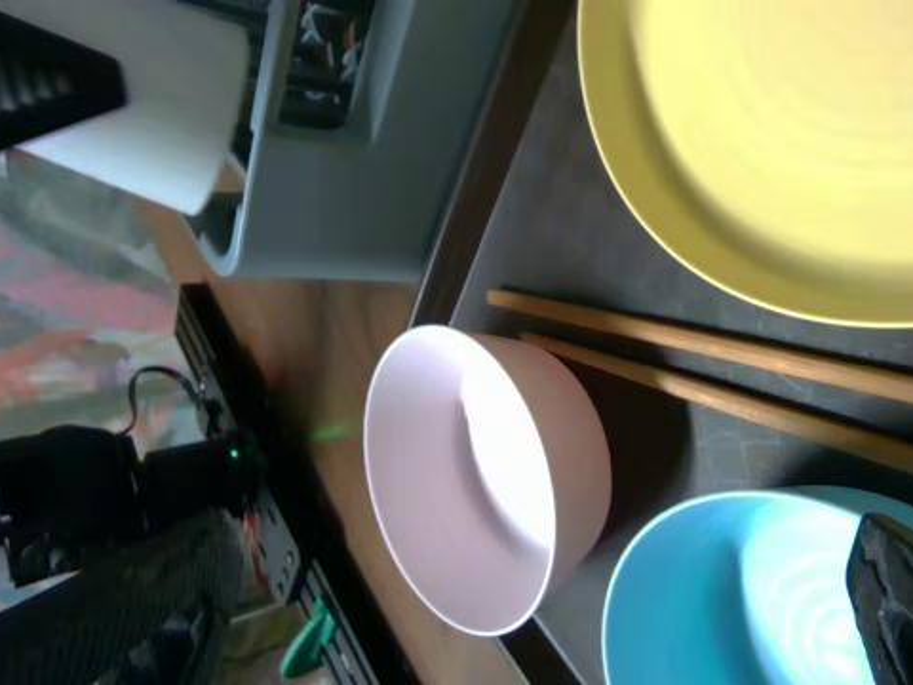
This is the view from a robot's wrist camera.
Question: How far are the tips of the gripper jaws from the yellow plate at column 877, row 155? Answer in mm.
Answer: It's 140 mm.

Question: Tell me the distance from the viewpoint to the light blue bowl at column 729, row 611. Answer in mm.
Answer: Roughly 203 mm from the viewpoint.

Question: how far left right up down to get on the light blue bowl at column 729, row 611
Answer in mm.
Answer: You'd go 63 mm to the right and 95 mm down.

